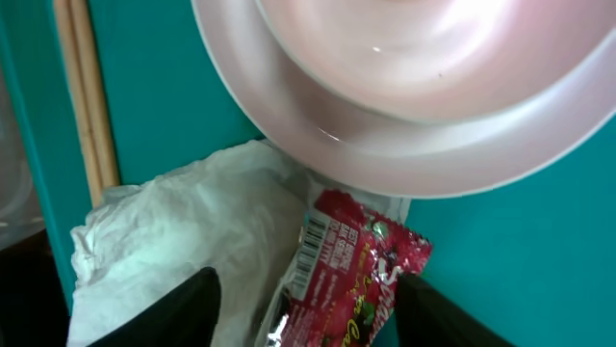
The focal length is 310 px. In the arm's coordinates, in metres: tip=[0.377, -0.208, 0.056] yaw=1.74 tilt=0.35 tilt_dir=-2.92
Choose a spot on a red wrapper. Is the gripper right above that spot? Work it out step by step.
Red wrapper: pixel (360, 249)
Going straight down, the gripper lands at: (307, 256)
Error right in the picture ≈ 0.021 m
Error up in the picture ≈ 0.002 m
Picture right, in the arm's axes = (cos(yaw), sin(yaw)) = (cos(1.74), sin(1.74)) = (-0.168, 0.986)
Picture up, in the arm's axes = (-sin(yaw), cos(yaw)) = (-0.986, -0.168)
Move = error right × picture right + error up × picture up = 0.021 × (-0.168, 0.986) + 0.002 × (-0.986, -0.168) = (-0.006, 0.020) m
Target = tip + move = (0.377, -0.208) + (-0.006, 0.020) = (0.371, -0.188) m
Length of the move = √((-0.006)² + 0.020²) = 0.021 m
Lined up (within 0.02 m)? 0.021 ≥ 0.02, so no
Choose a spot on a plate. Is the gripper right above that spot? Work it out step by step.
Plate: pixel (392, 157)
Going straight down, the gripper lands at: (307, 256)
Error right in the picture ≈ 0.036 m
Error up in the picture ≈ 0.037 m
Picture right, in the arm's axes = (cos(yaw), sin(yaw)) = (cos(1.74), sin(1.74)) = (-0.168, 0.986)
Picture up, in the arm's axes = (-sin(yaw), cos(yaw)) = (-0.986, -0.168)
Move = error right × picture right + error up × picture up = 0.036 × (-0.168, 0.986) + 0.037 × (-0.986, -0.168) = (-0.043, 0.029) m
Target = tip + move = (0.377, -0.208) + (-0.043, 0.029) = (0.334, -0.179) m
Length of the move = √((-0.043)² + 0.029²) = 0.052 m
Lined up (within 0.02 m)? 0.052 ≥ 0.02, so no
